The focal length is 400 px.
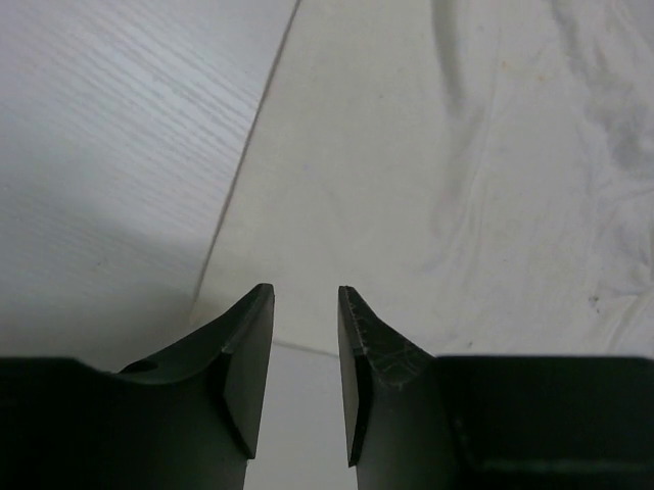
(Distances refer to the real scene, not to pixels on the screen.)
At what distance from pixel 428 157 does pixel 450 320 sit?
0.386 feet

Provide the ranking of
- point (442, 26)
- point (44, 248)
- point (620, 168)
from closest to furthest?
point (44, 248), point (442, 26), point (620, 168)

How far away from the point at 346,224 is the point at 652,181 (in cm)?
44.2

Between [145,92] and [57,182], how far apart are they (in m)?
0.050

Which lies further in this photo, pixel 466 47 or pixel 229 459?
pixel 466 47

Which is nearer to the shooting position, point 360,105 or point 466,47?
point 360,105

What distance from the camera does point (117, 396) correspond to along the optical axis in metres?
0.042

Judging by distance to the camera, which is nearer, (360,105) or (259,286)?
(259,286)

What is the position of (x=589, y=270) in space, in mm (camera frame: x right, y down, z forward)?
(274, 21, 402)

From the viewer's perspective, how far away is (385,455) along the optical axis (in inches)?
2.23

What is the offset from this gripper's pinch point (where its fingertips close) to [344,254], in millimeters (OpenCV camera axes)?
(20, -13, 81)

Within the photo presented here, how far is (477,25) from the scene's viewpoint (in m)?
0.265

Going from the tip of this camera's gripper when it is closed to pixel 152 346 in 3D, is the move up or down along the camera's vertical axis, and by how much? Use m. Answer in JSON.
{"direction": "down", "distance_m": 0.027}

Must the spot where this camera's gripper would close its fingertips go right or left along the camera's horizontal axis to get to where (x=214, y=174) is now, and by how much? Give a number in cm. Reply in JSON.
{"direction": "left", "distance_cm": 4.3}

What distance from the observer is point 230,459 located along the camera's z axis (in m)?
0.080

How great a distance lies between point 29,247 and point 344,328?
126mm

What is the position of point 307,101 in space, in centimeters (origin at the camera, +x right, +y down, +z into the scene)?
(-0.6, -7.5, 20.4)

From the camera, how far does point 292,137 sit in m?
0.202

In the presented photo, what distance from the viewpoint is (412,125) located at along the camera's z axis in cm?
24.6

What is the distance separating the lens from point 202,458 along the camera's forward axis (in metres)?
0.067

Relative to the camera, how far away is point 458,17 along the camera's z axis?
255 mm

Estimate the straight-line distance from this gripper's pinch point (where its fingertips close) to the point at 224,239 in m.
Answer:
0.060

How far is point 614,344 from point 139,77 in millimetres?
549

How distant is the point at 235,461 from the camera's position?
85 mm

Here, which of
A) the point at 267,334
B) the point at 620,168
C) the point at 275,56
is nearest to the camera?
the point at 267,334

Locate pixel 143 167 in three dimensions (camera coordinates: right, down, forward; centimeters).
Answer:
(-7.3, -3.4, 16.6)

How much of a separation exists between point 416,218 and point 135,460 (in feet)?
0.759
